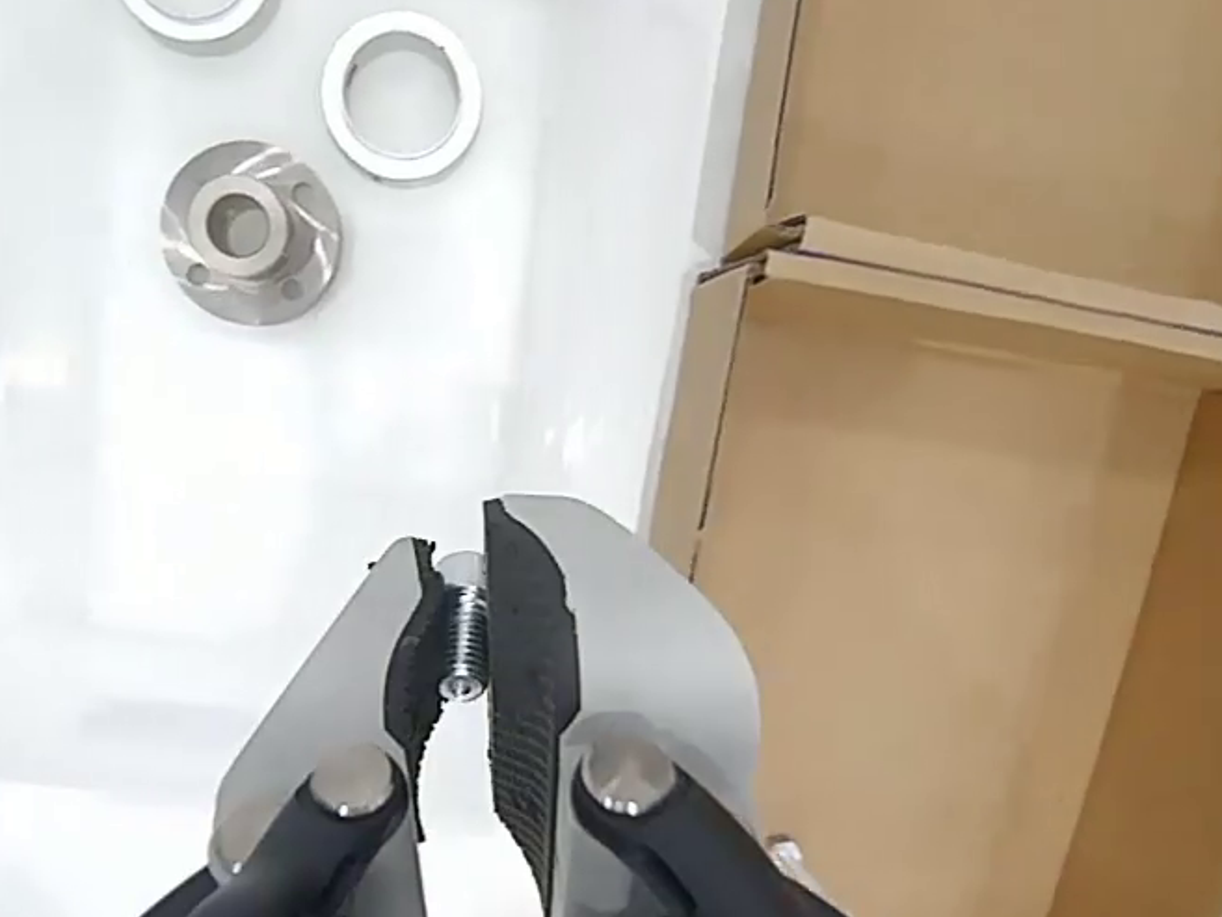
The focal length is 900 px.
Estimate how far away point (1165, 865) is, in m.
0.325
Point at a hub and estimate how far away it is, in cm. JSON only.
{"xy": [257, 229], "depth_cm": 27.8}
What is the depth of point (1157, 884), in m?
0.327
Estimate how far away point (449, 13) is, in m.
0.281
